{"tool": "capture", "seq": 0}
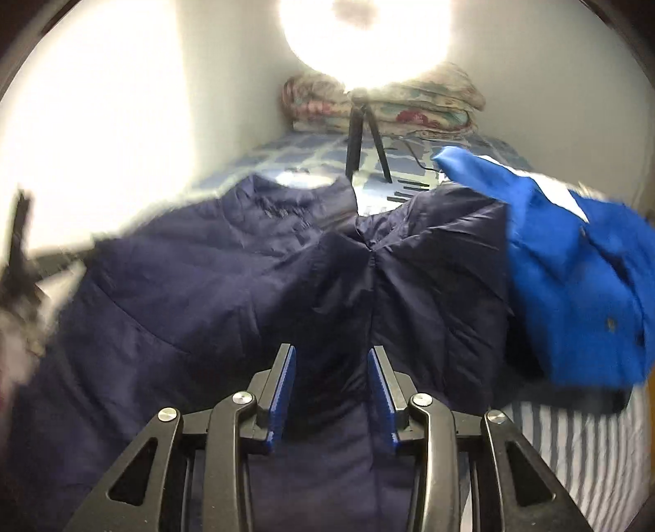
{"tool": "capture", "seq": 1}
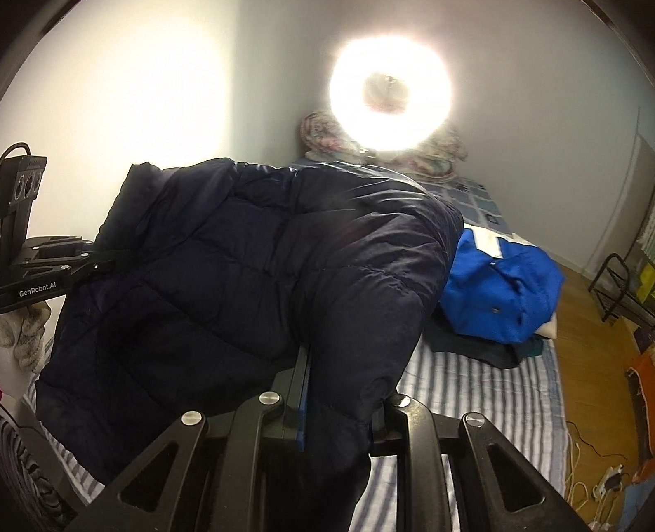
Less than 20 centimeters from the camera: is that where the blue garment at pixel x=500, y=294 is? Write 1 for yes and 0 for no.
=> 0
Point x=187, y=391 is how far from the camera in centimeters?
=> 10.6
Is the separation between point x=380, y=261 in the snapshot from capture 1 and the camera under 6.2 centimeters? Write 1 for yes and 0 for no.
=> 0
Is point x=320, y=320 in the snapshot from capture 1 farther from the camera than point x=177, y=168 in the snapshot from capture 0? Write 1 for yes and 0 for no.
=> 0
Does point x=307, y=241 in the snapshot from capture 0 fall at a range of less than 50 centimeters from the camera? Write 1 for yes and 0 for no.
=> 1
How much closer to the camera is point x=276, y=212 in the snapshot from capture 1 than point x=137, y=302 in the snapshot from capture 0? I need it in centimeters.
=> 7.7
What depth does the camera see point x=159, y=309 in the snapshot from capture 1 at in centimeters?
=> 12.6
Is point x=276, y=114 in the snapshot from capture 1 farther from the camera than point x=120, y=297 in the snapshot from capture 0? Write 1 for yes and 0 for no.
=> 1
